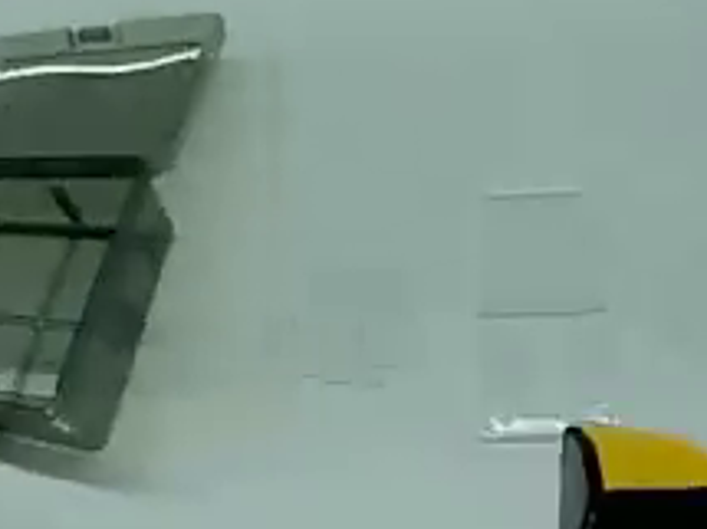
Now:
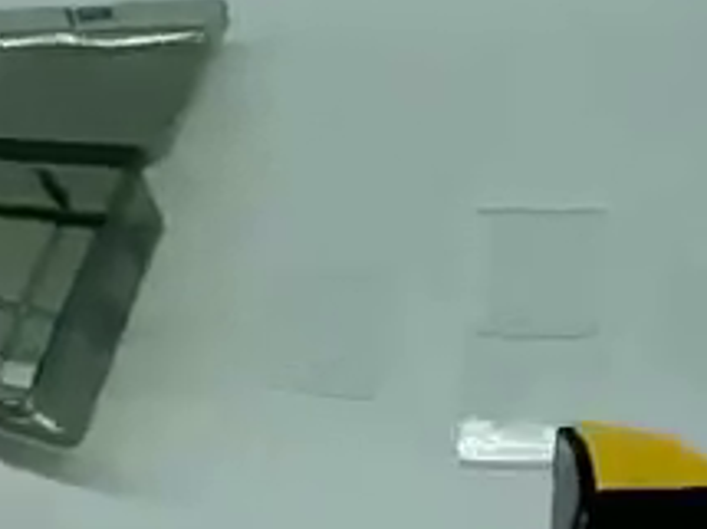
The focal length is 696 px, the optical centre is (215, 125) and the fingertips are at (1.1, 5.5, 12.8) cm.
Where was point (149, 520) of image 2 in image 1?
[171, 517]
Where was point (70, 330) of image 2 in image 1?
[89, 338]
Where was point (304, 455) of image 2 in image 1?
[322, 445]
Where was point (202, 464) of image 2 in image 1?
[222, 460]
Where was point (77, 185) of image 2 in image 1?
[88, 200]
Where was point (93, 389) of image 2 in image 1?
[114, 394]
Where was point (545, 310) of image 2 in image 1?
[549, 293]
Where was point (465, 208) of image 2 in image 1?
[467, 199]
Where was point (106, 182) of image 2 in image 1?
[116, 194]
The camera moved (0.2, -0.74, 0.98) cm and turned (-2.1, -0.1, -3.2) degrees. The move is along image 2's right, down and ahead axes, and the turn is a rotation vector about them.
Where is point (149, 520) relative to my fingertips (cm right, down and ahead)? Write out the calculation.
Same point in image 1: (171, 517)
Lens distortion: large, but it has little effect on this depth
Without the rotation = (171, 517) rotated by (2.1, 0.1, 3.2) degrees = (152, 481)
Disparity in y = 481 - 520 = -39 px
Pixels from centre = 481 - 125 = 356 px
Depth = (focal length * move down - pixels from centre * move ahead) / disparity = (696 * (-0.74) - 356 * 0.98) / (-39) = (-515.04 - 348.88) / (-39) = -863.92 / (-39) = 22.2 cm
Right of the camera ~ -2.4 cm
Down from the camera ~ 14.3 cm
Offset = (right, down, depth) - fingertips = (-2.4, 14.3, 22.2) - (1.1, 5.5, 12.8) = (-3.5, 8.8, 9.4) cm
Would the fingertips close on that exact spot? no
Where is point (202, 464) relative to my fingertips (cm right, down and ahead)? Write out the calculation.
Same point in image 1: (222, 460)
Lens distortion: large, but it has little effect on this depth
Without the rotation = (222, 460) rotated by (2.1, 0.1, 3.2) degrees = (205, 429)
Disparity in y = 429 - 464 = -35 px
Pixels from centre = 429 - 125 = 304 px
Depth = (focal length * move down - pixels from centre * move ahead) / disparity = (696 * (-0.74) - 304 * 0.98) / (-35) = (-515.04 - 297.92) / (-35) = -812.96 / (-35) = 23.2 cm
Right of the camera ~ -0.5 cm
Down from the camera ~ 12.4 cm
Offset = (right, down, depth) - fingertips = (-0.5, 12.4, 23.2) - (1.1, 5.5, 12.8) = (-1.6, 6.9, 10.4) cm
Would the fingertips close on that exact spot? no
